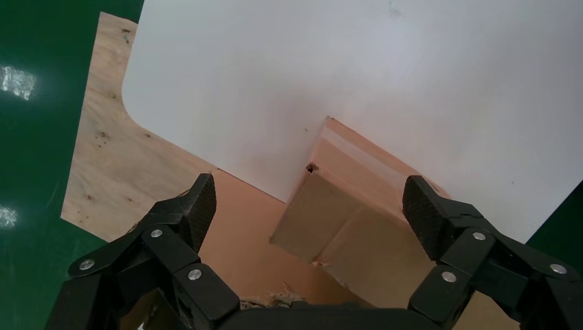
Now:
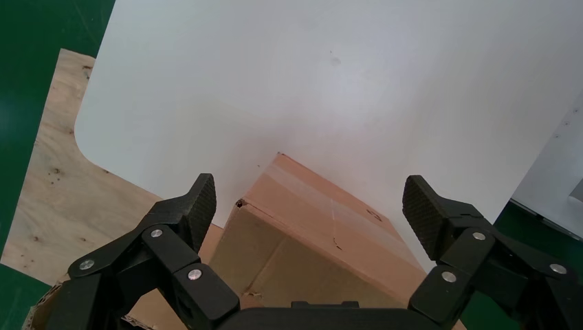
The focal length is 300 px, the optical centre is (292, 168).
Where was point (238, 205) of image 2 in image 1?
[308, 169]
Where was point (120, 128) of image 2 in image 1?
[168, 91]
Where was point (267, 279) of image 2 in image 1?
[337, 248]
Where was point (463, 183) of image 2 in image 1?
[530, 152]
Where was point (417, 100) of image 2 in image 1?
[487, 58]
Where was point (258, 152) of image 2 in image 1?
[306, 116]
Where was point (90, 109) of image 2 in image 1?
[138, 71]
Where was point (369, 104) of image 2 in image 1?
[430, 63]
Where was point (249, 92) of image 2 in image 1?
[299, 51]
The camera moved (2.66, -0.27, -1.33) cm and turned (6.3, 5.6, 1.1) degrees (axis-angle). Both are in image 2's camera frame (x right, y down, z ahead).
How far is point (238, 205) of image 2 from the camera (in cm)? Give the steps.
In image 1: (308, 169)
Lens distortion: small
Without the rotation = (308, 169) rotated by (-6.3, -5.6, -1.1) degrees = (279, 202)
Shift in x = 279 - 238 = 41 px
Pixels from centre = 279 - 292 = -13 px
Depth = (focal length * move right - pixels from centre * move ahead) / shift = (300 * 2.66 - (-13) * (-1.33)) / 41 = (798 - 17.29) / 41 = 780.71 / 41 = 19.0 cm
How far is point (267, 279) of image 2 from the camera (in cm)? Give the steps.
In image 1: (337, 248)
Lens distortion: small
Without the rotation = (337, 248) rotated by (-6.3, -5.6, -1.1) degrees = (310, 283)
Shift in x = 310 - 267 = 43 px
Pixels from centre = 310 - 292 = 18 px
Depth = (focal length * move right - pixels from centre * move ahead) / shift = (300 * 2.66 - 18 * (-1.33)) / 43 = (798 - (-23.94)) / 43 = 821.94 / 43 = 19.1 cm
